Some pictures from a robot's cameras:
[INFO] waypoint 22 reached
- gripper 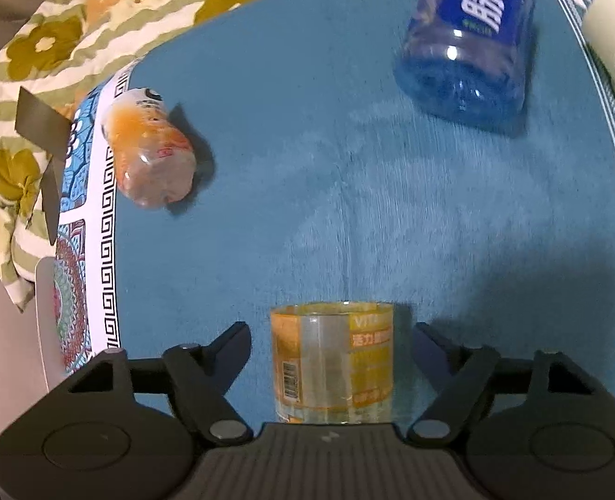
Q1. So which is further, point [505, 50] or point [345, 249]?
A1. point [345, 249]

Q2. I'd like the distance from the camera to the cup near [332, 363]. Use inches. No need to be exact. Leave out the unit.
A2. 5

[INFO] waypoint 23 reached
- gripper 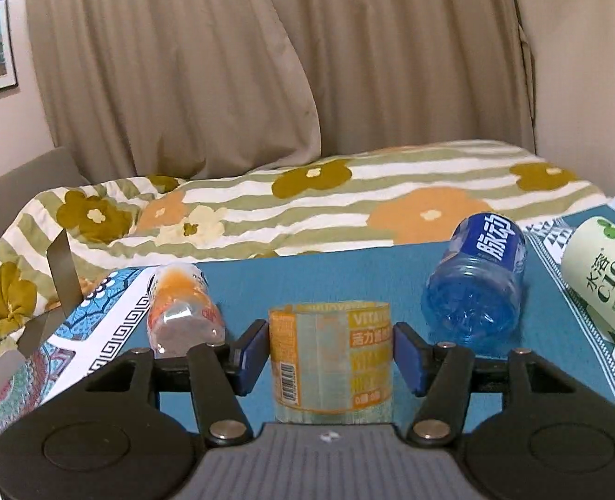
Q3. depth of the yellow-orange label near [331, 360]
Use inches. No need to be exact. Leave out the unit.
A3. 5

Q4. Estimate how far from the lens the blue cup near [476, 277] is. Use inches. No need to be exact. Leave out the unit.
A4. 7

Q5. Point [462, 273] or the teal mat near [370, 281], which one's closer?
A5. point [462, 273]

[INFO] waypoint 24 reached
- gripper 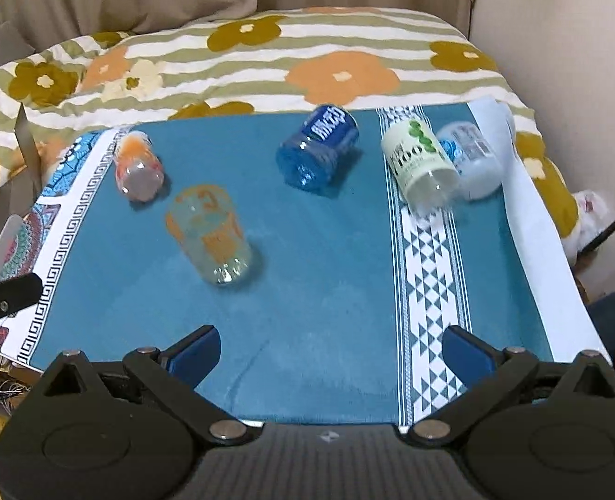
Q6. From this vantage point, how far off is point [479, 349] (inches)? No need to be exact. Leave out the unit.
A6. 4

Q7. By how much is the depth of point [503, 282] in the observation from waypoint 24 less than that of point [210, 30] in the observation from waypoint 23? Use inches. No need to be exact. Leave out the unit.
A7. 33

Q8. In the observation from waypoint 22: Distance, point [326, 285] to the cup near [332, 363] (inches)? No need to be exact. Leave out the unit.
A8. 3

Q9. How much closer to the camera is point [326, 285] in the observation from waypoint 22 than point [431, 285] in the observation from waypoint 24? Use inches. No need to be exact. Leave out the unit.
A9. 4

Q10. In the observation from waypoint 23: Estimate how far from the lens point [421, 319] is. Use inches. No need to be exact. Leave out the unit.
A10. 10

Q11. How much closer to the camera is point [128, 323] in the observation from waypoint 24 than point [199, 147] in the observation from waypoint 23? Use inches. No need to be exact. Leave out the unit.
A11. 46

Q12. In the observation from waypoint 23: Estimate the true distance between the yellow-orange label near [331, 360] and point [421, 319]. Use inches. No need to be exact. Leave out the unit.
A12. 6

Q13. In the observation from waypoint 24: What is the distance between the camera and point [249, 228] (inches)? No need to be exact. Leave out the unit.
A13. 14

